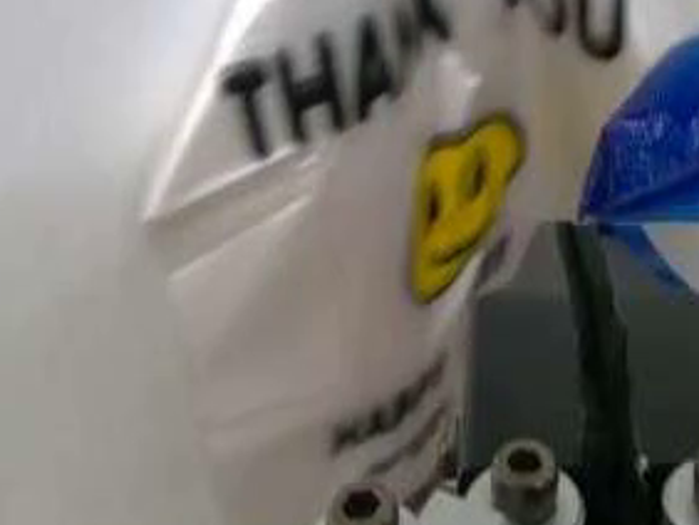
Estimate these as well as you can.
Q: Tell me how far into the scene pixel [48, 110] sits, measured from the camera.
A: Approximately 34.6 centimetres.
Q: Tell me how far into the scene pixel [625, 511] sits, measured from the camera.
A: Approximately 9.5 centimetres.
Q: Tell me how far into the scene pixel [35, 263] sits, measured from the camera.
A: Approximately 36.8 centimetres.
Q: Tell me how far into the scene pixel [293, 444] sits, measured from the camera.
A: Approximately 40.5 centimetres.
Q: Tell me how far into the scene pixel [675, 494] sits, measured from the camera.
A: Approximately 8.9 centimetres.
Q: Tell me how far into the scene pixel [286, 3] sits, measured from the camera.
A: Approximately 33.7 centimetres.
